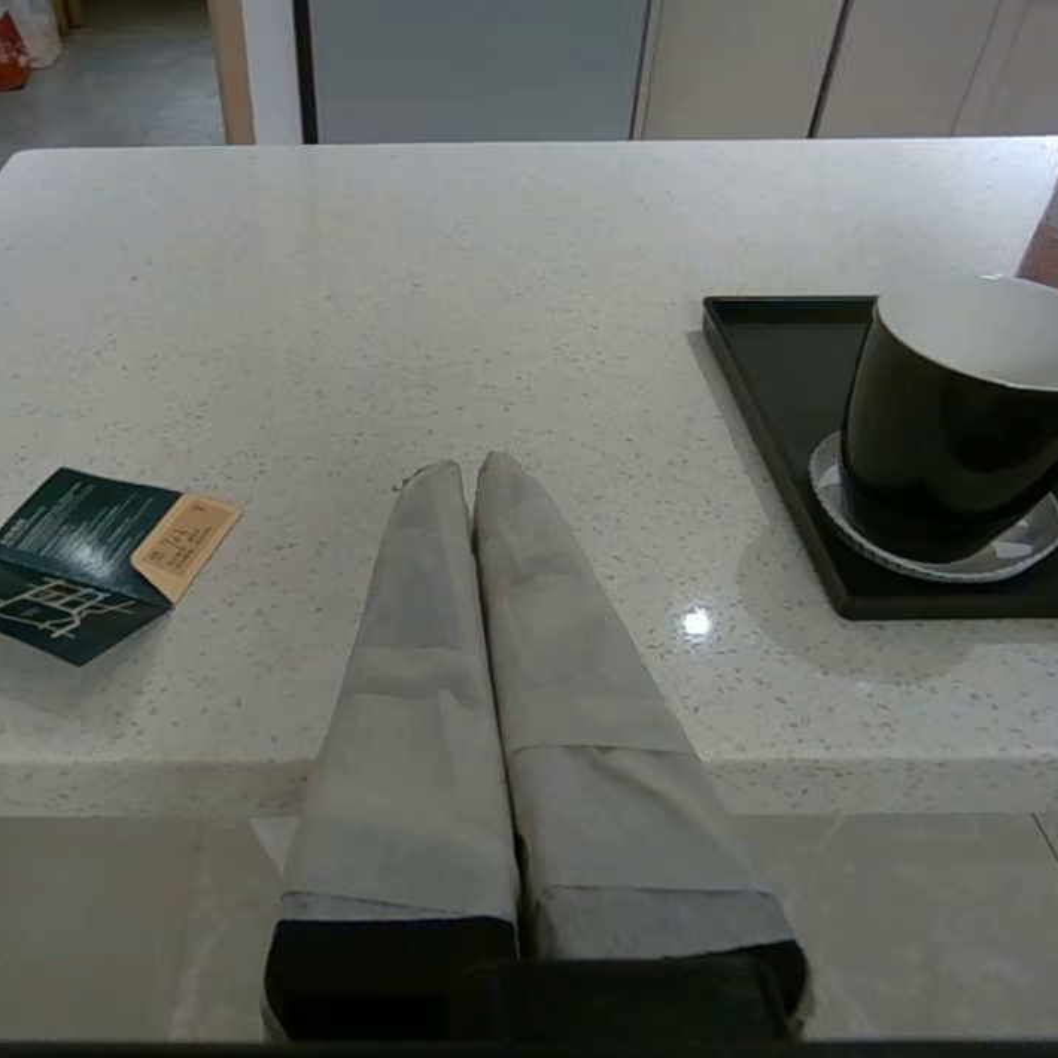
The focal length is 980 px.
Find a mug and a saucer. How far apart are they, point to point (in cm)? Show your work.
Mug: at (1005, 389), depth ≈ 33.5 cm
Saucer: at (1024, 546), depth ≈ 40.3 cm
Offset across the image ≈ 7.5 cm
Depth offset = 40.3 - 33.5 = 6.8 cm
Total distance = sqrt(offset across the image^2 + depth offset^2) = sqrt(7.5^2 + 6.8^2) = 10.1 cm
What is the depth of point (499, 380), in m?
0.53
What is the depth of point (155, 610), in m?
0.39
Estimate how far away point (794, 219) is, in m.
0.68
